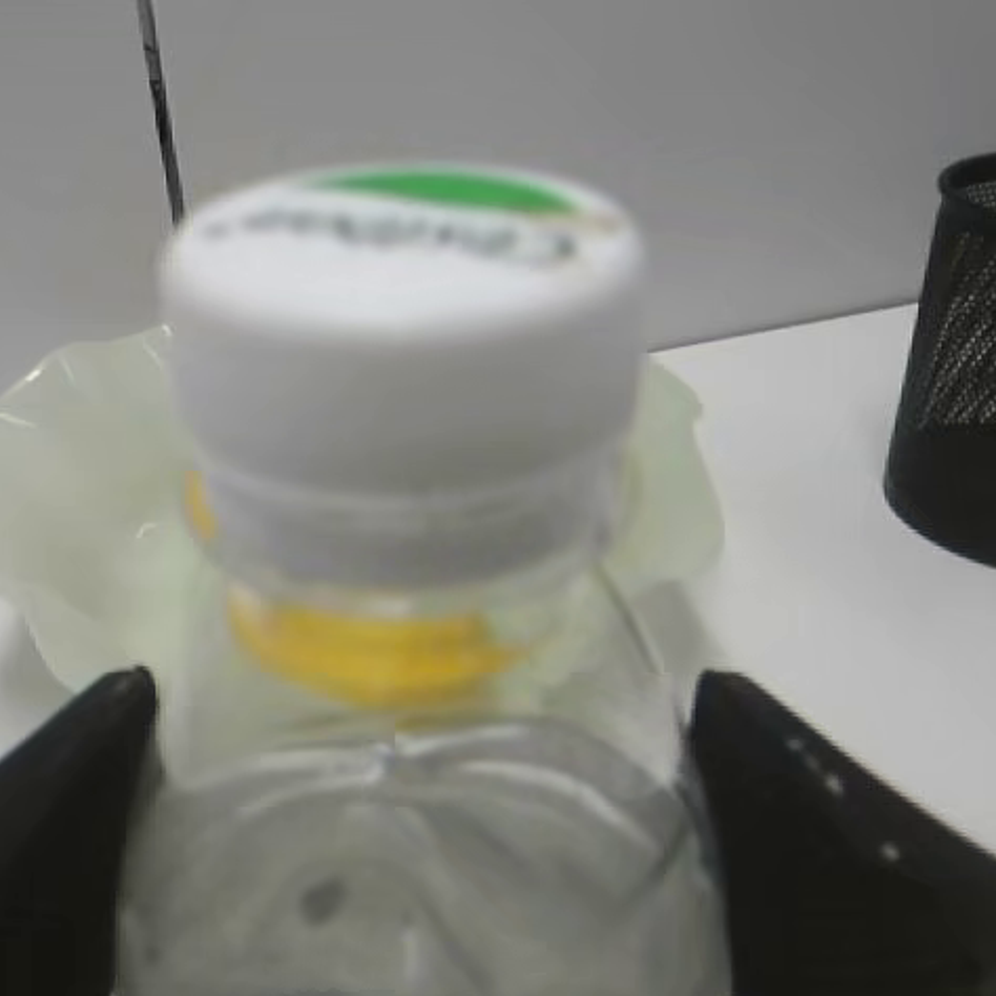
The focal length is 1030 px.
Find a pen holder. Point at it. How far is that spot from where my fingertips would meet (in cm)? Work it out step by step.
Where the fingertips would meet: at (419, 773), depth ≈ 12.0 cm
Pen holder: at (976, 471), depth ≈ 30.3 cm
Ahead = object depth − fingertip depth = 30.3 − 12.0 = 18.3 cm
Right of the fingertips ≈ 16.6 cm
Down from the fingertips ≈ -3.4 cm
Distance = √(ahead² + right² + down²) = √(18.3² + 16.6² + (-3.4)²) = 24.9 cm
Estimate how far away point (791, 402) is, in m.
0.396
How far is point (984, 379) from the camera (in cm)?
29.2
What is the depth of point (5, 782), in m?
0.091
